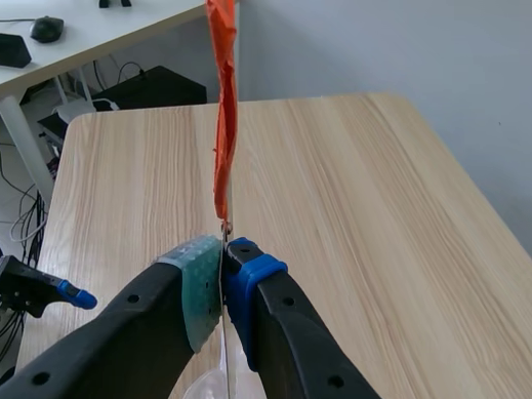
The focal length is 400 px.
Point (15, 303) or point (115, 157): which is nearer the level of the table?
point (115, 157)

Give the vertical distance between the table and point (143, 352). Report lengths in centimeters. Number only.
30.8

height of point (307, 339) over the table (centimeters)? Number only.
31.8

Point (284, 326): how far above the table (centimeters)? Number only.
31.6

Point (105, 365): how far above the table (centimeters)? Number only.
31.9

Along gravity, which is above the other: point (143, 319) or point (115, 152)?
point (143, 319)

